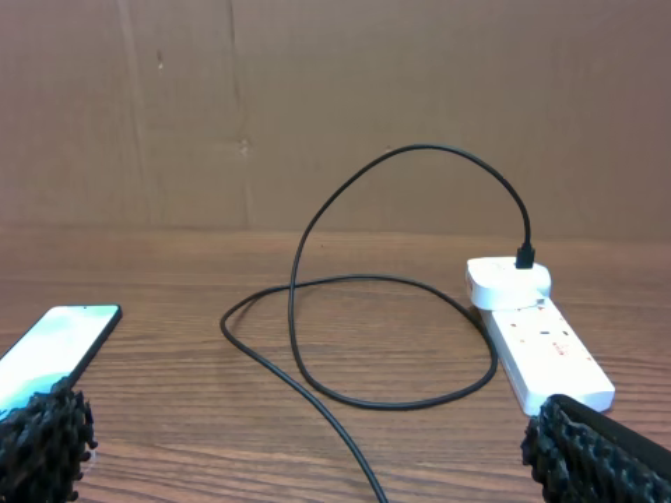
Could you estimate how far the spot at [148, 298] is from the camera?
Answer: It's about 0.478m away.
Tell me the distance between the camera and the spot at [411, 175].
Answer: Its depth is about 0.597m.
What's the camera's distance to the spot at [438, 270]?
Answer: 0.527m or so.
Between the spot at [438, 270] and the spot at [551, 375], what's the distance?
Answer: Approximately 0.209m.
Which is closer to where the photo was taken from, the spot at [192, 303] or the spot at [639, 358]?
Answer: The spot at [639, 358] is the nearer one.
